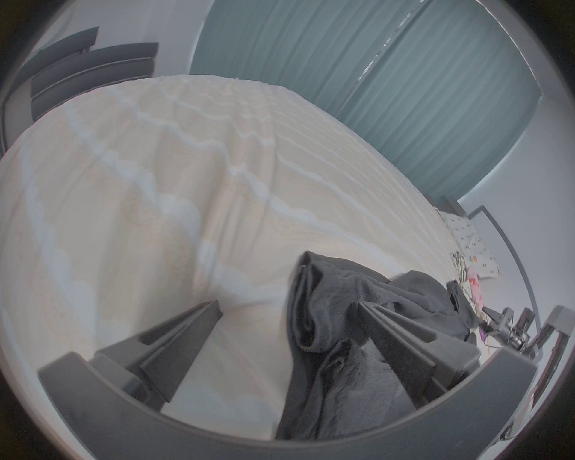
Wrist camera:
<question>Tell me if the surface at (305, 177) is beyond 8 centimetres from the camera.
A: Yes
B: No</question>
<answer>A</answer>
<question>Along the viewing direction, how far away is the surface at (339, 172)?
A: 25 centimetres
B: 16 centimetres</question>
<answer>A</answer>
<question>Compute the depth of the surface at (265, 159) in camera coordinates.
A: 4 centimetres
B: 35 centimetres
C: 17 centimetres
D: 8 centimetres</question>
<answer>C</answer>
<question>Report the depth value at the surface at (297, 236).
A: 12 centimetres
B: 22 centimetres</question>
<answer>A</answer>
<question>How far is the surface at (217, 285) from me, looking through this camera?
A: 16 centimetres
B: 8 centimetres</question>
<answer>B</answer>
